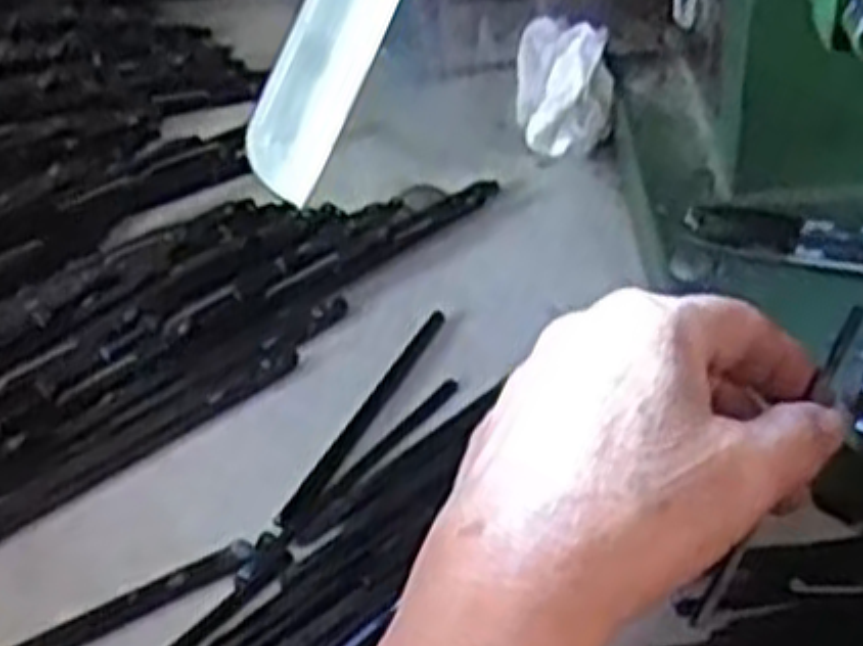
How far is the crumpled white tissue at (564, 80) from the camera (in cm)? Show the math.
Edges: (560, 17), (560, 159)
Actual size ~ 5.1 cm
Size in pixels = 159 - 17 = 142 px
Focal length ~ 1470 px
Depth = focal length * actual size / size in pixels = 1470 * 5.1 / 142 = 52.8 cm
